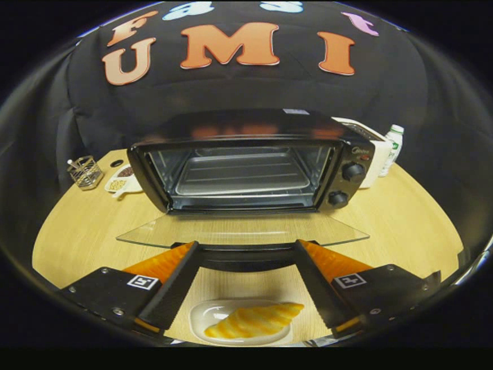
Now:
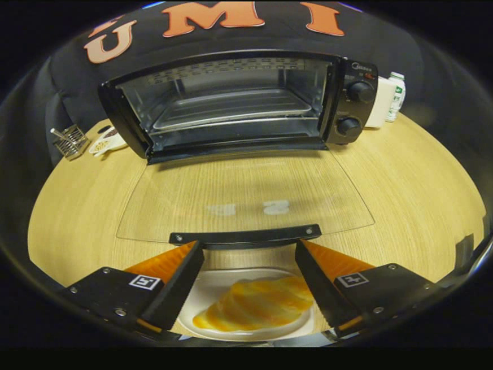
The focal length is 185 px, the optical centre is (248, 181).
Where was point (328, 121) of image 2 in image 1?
[322, 195]
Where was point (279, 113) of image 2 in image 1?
[281, 189]
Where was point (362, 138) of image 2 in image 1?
[351, 201]
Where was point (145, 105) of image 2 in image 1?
[168, 167]
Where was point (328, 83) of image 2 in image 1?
[327, 165]
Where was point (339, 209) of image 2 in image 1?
hidden
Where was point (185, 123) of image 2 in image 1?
[203, 192]
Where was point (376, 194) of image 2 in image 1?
[356, 252]
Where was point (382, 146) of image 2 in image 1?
[368, 205]
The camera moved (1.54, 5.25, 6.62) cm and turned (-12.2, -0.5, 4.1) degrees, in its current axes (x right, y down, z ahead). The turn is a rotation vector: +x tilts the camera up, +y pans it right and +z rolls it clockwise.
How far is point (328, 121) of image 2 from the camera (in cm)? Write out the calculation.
Match in image 1: (322, 195)
Lens distortion: too large to triangulate
Estimated depth ≈ 23.8 cm
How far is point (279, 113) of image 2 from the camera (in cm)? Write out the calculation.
Match in image 1: (281, 189)
Lens distortion: too large to triangulate
Estimated depth ≈ 25.9 cm
